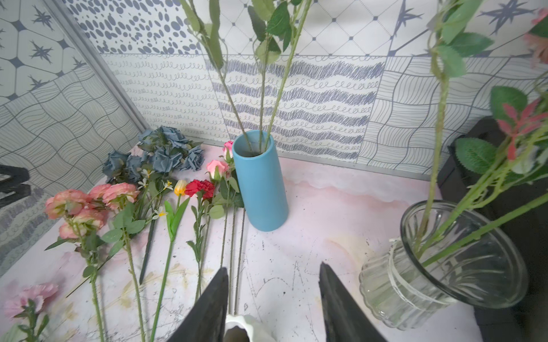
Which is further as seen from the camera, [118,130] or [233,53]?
[118,130]

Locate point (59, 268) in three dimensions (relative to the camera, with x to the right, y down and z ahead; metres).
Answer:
(-0.492, 0.220, 0.444)

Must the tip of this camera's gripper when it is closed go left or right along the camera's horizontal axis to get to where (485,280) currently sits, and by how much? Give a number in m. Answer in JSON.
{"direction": "right", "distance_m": 0.206}

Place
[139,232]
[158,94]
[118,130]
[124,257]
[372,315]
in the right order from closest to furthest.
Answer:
[372,315]
[124,257]
[139,232]
[158,94]
[118,130]

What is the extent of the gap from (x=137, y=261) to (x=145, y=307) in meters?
0.102

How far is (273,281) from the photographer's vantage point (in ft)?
1.240

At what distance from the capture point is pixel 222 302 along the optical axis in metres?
0.083

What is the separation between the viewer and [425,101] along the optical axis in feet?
1.283

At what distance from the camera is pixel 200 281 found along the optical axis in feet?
1.278

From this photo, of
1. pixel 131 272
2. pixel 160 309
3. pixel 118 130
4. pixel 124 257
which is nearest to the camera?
pixel 160 309

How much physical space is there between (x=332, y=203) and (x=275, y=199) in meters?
0.174

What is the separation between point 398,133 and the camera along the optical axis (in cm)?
45.6

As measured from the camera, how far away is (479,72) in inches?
13.16

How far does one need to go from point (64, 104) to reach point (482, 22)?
0.959 m

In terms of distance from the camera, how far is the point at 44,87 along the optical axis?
510mm

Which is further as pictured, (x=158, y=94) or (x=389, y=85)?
(x=158, y=94)

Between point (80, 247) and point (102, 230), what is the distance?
0.173ft

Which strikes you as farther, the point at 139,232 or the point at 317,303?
the point at 139,232

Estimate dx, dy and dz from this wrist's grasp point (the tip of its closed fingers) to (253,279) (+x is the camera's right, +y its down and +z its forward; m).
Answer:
(-0.036, 0.160, 0.290)

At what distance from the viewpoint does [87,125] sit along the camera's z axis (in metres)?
0.609

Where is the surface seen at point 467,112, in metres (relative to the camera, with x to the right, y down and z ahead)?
(0.394, -0.102, 0.383)

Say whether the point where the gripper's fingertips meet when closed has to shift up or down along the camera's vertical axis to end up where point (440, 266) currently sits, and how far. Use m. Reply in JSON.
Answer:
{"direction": "down", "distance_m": 0.060}

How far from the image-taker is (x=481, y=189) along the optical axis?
0.192m

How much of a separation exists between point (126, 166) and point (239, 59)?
0.437 metres

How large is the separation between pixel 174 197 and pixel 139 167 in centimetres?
14.7

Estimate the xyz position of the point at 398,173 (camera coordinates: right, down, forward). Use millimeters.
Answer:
(345, 15, 518)

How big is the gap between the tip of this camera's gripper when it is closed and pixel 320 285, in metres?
0.024
